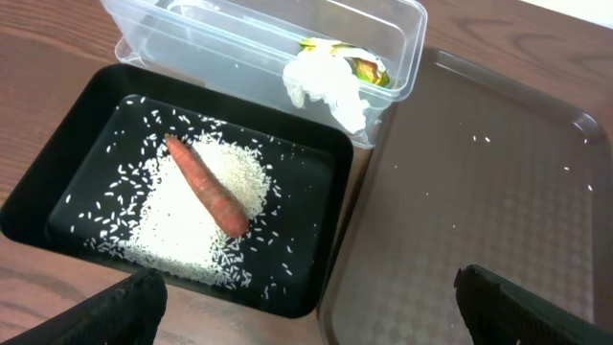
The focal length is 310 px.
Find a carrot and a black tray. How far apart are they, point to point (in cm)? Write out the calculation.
Carrot: pixel (224, 207), depth ≈ 28.9 cm
Black tray: pixel (69, 156), depth ≈ 29.9 cm
Offset in the image plane ≈ 16.1 cm
Depth offset = 29.9 - 28.9 = 1.0 cm
Distance = √(offset in the image plane² + depth offset²) = √(16.1² + 1.0²) = 16.1 cm
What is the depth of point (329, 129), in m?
0.326
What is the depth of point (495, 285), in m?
0.079
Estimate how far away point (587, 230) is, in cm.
37.1
